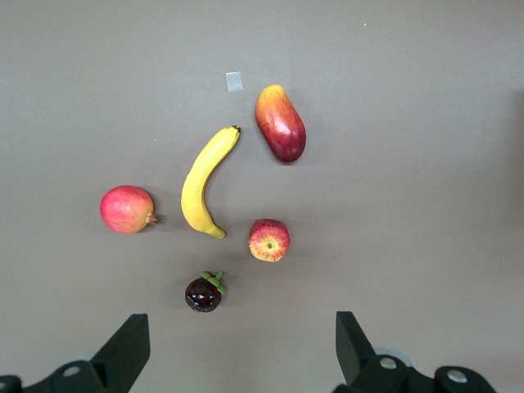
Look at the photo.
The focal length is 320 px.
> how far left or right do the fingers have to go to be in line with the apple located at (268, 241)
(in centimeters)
Something like 1.5 cm right.
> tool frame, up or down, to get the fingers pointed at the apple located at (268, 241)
You'd move down.
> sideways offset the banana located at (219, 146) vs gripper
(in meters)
It comes to 0.061 m left.
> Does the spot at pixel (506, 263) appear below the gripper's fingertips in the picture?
No.
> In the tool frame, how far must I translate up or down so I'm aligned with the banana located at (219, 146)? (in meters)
Shift 0.115 m up.
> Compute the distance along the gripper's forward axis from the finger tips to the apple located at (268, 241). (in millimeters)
332 mm ahead.
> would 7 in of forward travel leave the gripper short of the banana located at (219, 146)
Yes
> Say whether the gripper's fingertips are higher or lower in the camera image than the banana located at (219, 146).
The gripper's fingertips are lower in the camera image.
